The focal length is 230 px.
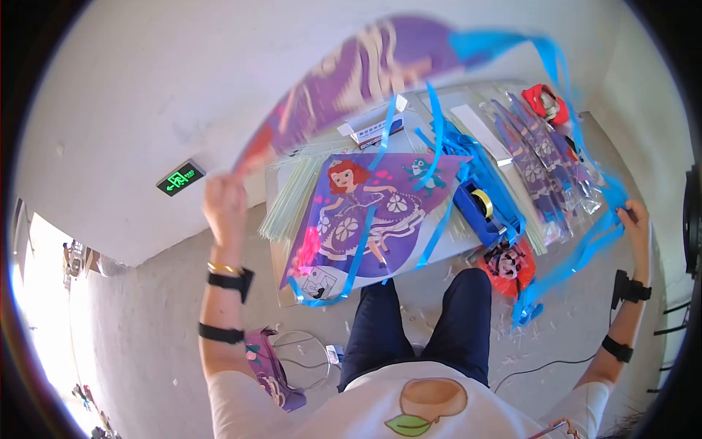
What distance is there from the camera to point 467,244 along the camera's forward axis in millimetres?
661

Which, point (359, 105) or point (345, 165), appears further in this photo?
point (345, 165)

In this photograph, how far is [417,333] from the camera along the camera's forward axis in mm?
981

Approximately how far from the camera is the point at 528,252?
2.820 feet

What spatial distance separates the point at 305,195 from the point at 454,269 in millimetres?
814

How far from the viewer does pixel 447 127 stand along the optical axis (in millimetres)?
852

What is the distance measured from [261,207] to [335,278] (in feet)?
3.24

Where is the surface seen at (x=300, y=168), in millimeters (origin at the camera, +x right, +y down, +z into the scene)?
(-244, -224, 900)

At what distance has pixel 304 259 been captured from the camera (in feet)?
2.19

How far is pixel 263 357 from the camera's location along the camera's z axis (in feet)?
2.15

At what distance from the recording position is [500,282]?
3.023 ft

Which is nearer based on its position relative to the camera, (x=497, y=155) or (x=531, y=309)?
(x=497, y=155)

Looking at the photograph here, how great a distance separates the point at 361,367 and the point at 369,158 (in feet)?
2.39

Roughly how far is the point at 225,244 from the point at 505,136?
1026 millimetres

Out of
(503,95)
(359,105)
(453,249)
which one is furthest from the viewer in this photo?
(503,95)

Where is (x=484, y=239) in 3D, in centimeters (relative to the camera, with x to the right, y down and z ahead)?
(39.4, 5.4, 62.4)

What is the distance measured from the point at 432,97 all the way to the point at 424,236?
41.9 cm

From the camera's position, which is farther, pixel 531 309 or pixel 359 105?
pixel 531 309

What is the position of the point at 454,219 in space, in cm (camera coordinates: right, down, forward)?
(31.1, -0.7, 68.9)

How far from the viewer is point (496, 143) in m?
0.77

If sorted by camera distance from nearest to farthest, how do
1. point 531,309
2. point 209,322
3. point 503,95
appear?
point 209,322, point 503,95, point 531,309

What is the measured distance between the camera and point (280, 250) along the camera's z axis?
78.1 centimetres

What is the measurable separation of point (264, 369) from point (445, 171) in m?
0.98
